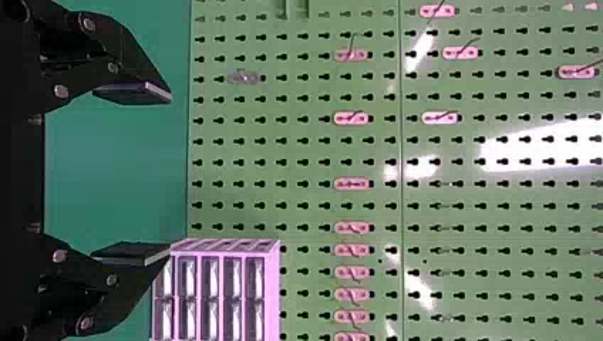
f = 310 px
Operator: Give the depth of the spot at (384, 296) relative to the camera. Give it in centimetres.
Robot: ~68.2 cm
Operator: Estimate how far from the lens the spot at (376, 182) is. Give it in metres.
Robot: ~0.692 m
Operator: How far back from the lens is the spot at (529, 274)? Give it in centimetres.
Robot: ~68.3 cm
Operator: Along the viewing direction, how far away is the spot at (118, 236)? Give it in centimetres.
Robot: ~47.6 cm
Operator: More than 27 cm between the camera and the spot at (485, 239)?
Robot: yes
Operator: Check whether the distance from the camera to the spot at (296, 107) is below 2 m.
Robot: yes
